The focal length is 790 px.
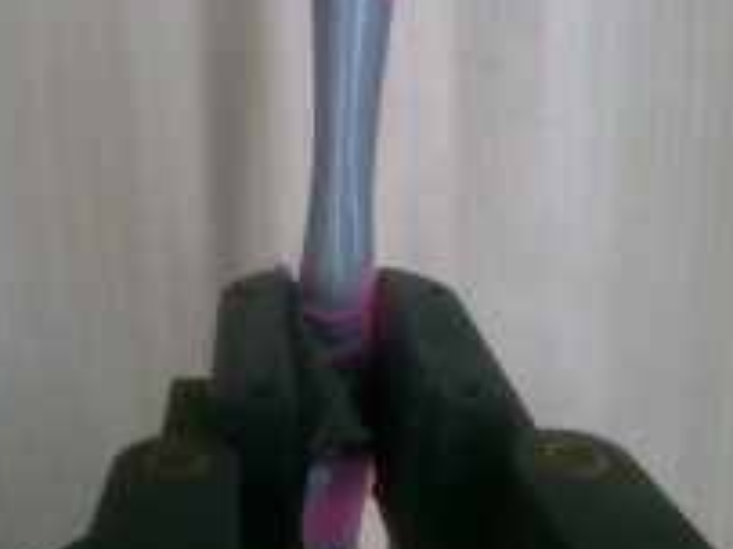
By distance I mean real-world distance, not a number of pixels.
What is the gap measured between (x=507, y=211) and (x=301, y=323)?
0.086m

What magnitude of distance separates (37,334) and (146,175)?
1.61 inches

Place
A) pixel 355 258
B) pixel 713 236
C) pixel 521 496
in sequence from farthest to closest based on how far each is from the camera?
pixel 713 236 → pixel 355 258 → pixel 521 496

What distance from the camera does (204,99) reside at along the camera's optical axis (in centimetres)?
15.4

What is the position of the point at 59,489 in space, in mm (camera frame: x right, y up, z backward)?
(-68, -47, -165)

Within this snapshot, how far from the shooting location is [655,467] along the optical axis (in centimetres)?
18.4

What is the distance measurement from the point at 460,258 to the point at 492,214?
1.1 cm

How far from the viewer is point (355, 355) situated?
0.094 m

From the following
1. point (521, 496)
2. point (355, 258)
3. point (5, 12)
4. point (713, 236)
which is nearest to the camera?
point (521, 496)

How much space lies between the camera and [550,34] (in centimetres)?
16.2

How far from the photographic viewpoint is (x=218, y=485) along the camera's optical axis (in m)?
0.064

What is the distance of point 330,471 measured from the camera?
9.0 cm

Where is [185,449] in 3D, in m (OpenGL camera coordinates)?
(-0.016, -0.016, -0.068)

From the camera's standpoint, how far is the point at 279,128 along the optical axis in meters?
0.158

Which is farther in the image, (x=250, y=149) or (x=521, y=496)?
(x=250, y=149)

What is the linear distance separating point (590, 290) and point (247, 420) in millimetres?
117

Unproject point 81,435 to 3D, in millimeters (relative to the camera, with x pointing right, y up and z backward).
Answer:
(-62, -35, -163)

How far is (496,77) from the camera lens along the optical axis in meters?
0.162

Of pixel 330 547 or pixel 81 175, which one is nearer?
pixel 330 547

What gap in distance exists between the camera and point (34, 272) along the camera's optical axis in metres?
0.155

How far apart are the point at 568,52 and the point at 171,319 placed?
3.82 inches

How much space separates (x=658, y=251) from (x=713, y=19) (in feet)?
0.154

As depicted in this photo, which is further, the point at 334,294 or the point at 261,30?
the point at 261,30
